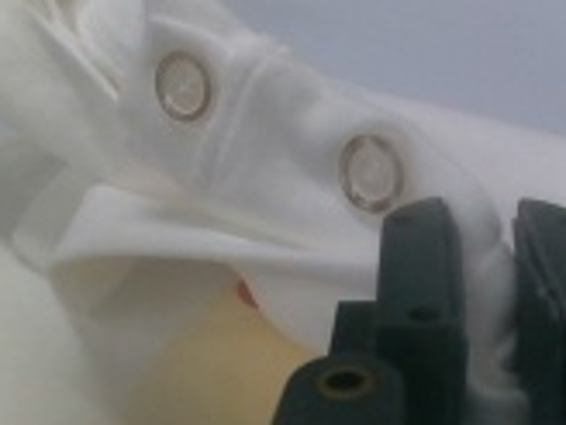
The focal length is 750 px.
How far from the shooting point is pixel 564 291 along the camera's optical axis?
71 millimetres

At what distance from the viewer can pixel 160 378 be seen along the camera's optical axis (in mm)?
208

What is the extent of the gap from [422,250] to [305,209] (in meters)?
0.02

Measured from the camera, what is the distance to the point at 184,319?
220 mm

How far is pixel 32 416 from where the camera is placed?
0.21 m

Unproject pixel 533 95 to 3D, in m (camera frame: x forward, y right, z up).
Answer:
(0.253, 0.088, 0.041)

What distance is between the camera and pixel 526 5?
0.983ft

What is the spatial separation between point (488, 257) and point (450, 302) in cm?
1.5

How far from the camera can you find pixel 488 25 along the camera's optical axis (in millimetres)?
296

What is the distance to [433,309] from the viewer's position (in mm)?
72

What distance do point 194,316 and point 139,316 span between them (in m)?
0.02

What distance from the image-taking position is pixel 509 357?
0.266 feet

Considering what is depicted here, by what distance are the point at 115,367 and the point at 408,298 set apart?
15.6 cm

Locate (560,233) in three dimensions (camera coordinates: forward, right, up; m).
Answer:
(0.083, 0.032, -0.002)

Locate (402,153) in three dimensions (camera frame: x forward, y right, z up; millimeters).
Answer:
(95, 15, 7)

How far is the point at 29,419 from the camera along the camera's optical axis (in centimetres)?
21.2

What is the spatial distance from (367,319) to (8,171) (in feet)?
0.85
